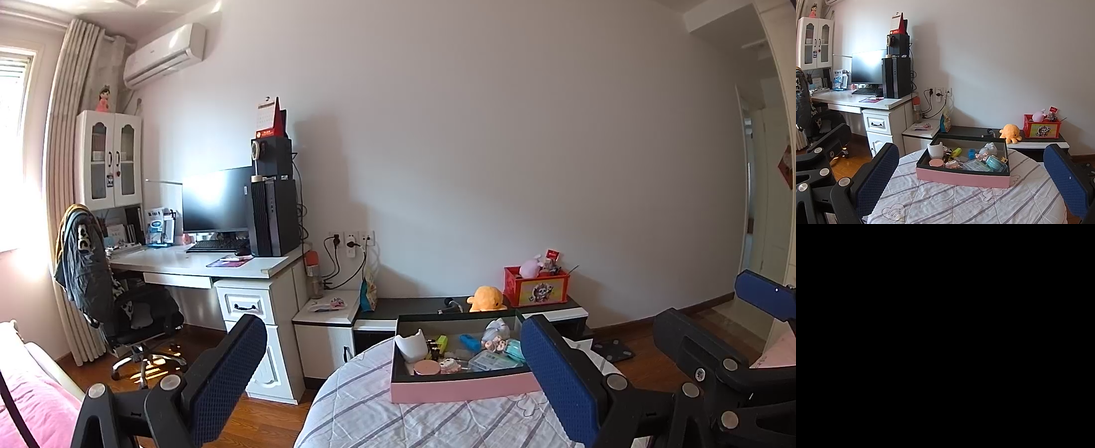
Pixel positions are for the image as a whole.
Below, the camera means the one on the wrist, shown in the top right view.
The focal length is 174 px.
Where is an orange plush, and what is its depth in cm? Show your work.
Location: (1010, 132)
Edges: (1003, 126), (1018, 141)
Apparent size = sqrt((1018 - 1003)^2 + (141 - 126)^2) = 21 px
Actual size: about 18.1 cm
Depth = focal length * actual size / apparent size = 174 * 18.1 / 21 = 150.0 cm
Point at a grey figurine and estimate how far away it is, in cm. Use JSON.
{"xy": [989, 149], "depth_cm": 60.6}
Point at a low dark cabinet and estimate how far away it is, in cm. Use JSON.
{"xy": [1030, 142], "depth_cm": 139.4}
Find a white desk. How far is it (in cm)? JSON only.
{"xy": [861, 102], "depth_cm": 131.5}
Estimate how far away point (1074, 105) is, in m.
1.562
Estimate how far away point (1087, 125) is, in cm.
157.3
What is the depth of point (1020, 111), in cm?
165.3
